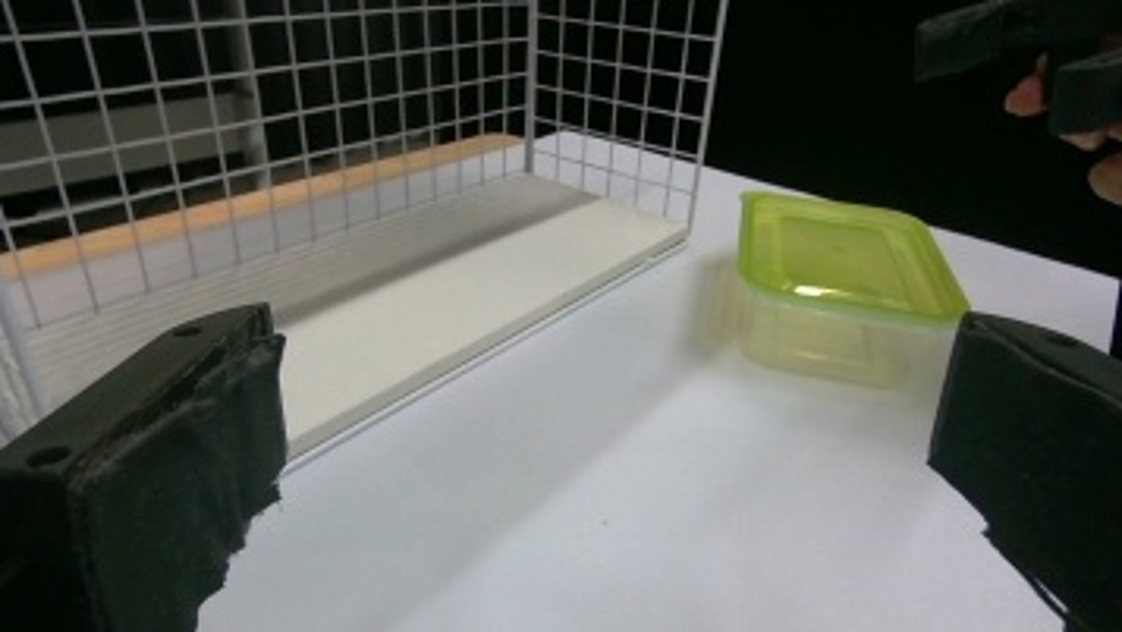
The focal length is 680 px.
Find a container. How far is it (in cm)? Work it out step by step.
Location: (856, 303)
Opposite edges: (741, 277), (965, 309)
Size in pixels = √((965 − 741)² + (309 − 277)²) = 226 px
Physical size ≈ 10.4 cm
Depth = focal length × physical size / size in pixels = 680 × 10.4 / 226 = 31.3 cm
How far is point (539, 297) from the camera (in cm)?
38.7
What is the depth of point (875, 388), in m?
0.35
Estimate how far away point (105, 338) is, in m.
0.33
